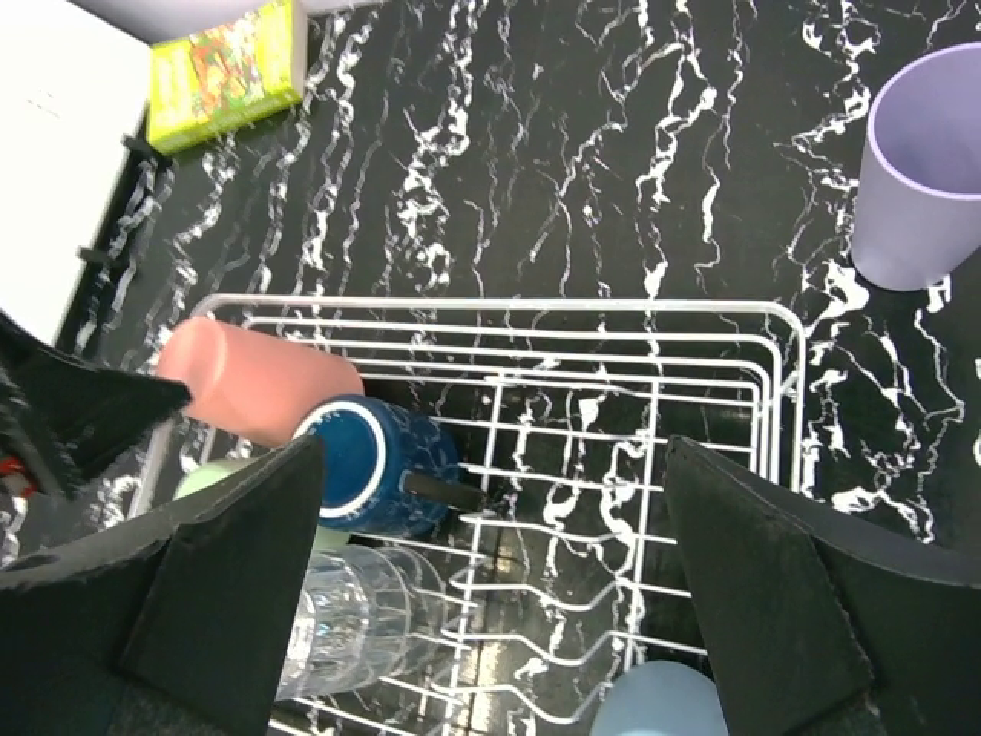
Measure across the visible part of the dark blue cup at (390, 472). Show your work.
Physical size ≈ 9.5 cm
Endpoints: (370, 397), (408, 534)
Size in the image = √((408 − 370)² + (534 − 397)²) = 142 px
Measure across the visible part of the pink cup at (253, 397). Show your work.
Physical size ≈ 6.9 cm
Endpoints: (241, 436), (272, 338)
Size in the image = √((272 − 241)² + (436 − 338)²) = 103 px
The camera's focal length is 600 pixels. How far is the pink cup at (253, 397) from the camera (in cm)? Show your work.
Distance = focal length × physical size / size in the image = 600 × 6.9 / 103 = 40.2 cm
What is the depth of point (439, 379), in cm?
47.4
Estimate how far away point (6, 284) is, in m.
0.610
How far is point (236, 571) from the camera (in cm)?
10.1
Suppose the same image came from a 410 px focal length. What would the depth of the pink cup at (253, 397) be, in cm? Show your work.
Distance = focal length × physical size / size in the image = 410 × 6.9 / 103 = 27.5 cm
